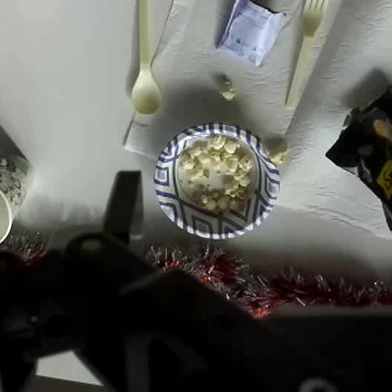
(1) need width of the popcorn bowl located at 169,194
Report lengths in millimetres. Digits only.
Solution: 145
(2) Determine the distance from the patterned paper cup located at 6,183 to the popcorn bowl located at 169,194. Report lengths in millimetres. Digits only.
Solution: 191
